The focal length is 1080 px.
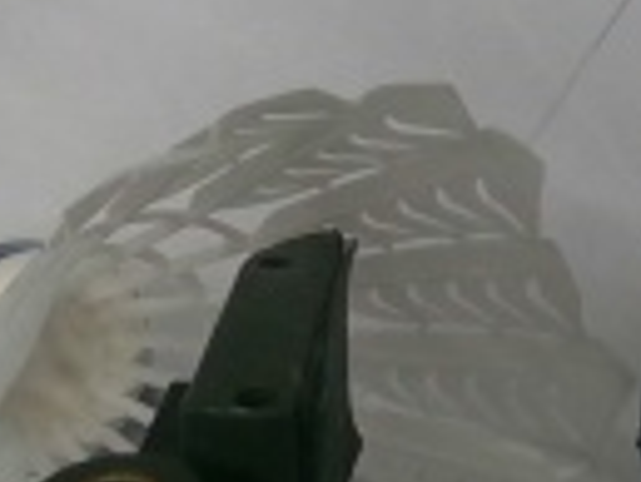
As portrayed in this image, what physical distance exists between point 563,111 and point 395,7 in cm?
3.0

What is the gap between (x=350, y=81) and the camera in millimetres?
151

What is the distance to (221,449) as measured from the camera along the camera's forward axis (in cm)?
7.6

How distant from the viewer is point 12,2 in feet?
0.57

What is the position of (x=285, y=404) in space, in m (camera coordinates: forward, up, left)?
(0.076, -0.012, 0.002)

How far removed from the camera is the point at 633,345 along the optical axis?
0.11 m

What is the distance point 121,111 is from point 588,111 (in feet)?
0.22

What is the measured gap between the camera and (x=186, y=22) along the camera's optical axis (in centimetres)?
16.3

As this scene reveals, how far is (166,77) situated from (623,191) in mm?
67

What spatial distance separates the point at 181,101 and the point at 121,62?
0.01 metres

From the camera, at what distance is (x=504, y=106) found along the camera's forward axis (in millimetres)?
144

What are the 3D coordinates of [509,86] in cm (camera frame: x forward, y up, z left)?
(14.5, 2.1, -2.6)

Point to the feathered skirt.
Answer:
[474, 424]

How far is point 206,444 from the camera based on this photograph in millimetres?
76

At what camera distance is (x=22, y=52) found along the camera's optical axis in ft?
0.55
